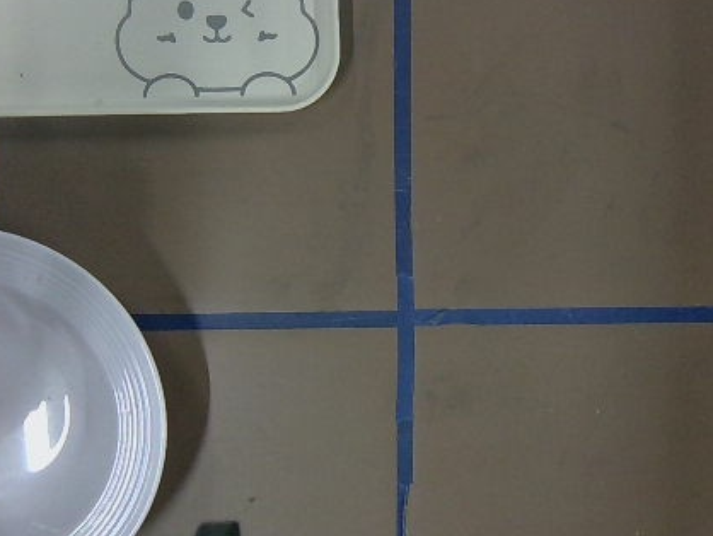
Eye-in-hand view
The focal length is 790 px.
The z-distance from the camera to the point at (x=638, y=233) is 470 millimetres.
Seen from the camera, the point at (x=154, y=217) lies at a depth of 478 millimetres.
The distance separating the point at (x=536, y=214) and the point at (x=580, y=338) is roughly 81 millimetres.
